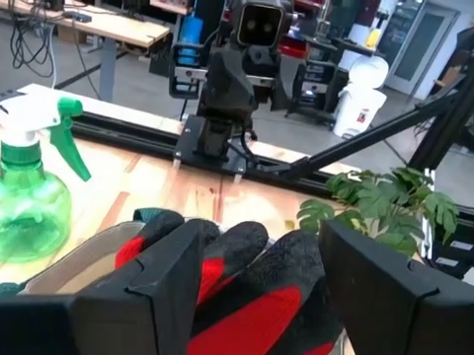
Please report the left/right offset of the spray bottle at pixel 22,197 from the gripper. In centimetres, please. Answer in a sentence.
My estimate is 20.7 cm to the left.
Along the approach direction, how far is the spray bottle at pixel 22,197 past the fingertips? In centimetres, please. Tell me briefly.
17.3 cm ahead.
